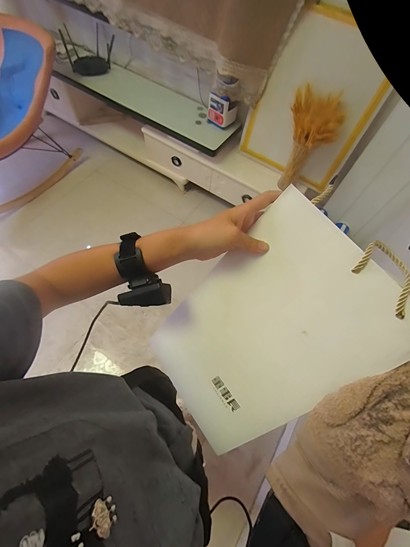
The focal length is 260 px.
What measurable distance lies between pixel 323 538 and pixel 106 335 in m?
1.317

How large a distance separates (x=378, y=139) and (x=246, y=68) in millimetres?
697

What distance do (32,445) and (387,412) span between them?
0.306 meters

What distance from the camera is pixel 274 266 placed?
0.325 metres

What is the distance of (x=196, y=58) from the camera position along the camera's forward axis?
127.5 cm

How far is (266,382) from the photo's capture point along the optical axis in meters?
0.349

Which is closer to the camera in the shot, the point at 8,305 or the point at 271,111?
the point at 8,305

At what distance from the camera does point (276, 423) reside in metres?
0.346

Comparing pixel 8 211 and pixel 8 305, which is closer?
pixel 8 305

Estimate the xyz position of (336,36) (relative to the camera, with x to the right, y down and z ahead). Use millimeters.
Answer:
(566, -1020, 1110)

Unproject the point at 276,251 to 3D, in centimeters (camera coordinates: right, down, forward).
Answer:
(9.0, -2.8, 32.1)

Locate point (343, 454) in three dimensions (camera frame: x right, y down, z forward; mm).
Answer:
(134, 175, 249)

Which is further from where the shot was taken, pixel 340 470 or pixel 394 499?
pixel 340 470

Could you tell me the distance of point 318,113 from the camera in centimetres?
107.0

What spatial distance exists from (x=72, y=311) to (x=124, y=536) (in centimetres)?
138.1

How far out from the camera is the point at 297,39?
109.8cm

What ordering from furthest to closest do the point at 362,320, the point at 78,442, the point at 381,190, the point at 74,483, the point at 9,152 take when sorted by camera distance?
the point at 9,152 > the point at 381,190 > the point at 362,320 > the point at 78,442 > the point at 74,483

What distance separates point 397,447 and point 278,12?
140.9cm

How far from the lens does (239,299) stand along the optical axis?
36.1cm

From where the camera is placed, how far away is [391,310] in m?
0.261

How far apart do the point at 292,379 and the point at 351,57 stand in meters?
1.528

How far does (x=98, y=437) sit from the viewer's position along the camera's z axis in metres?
0.228

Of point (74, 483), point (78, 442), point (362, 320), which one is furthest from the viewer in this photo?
point (362, 320)
